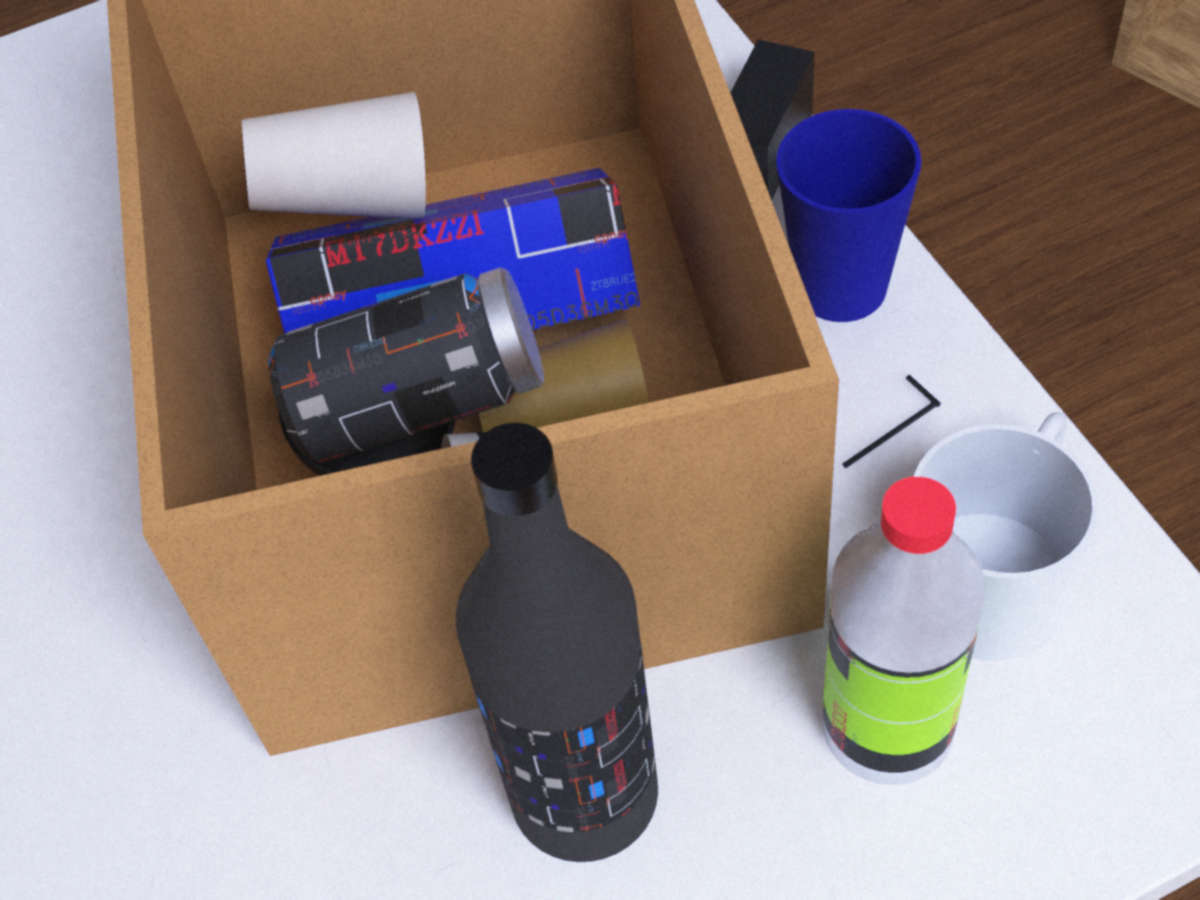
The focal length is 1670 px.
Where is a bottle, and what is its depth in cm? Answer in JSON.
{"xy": [901, 637], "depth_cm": 72.0}
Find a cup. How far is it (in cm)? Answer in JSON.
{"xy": [339, 159], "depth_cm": 91.2}
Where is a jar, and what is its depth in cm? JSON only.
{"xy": [404, 365], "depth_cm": 81.6}
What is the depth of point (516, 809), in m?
0.81
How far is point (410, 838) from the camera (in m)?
0.84
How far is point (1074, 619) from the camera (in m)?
0.88
